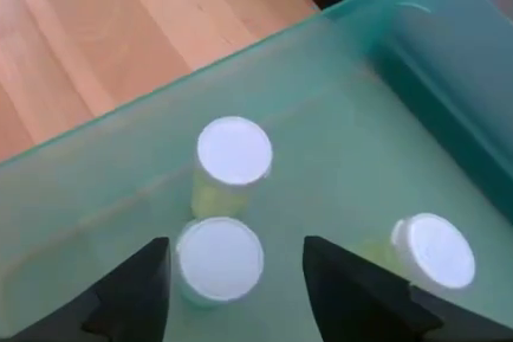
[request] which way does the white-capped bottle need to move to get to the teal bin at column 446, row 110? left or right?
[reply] right
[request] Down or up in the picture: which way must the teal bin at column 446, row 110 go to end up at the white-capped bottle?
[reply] down
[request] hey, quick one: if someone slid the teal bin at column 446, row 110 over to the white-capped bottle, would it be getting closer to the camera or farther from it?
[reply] closer
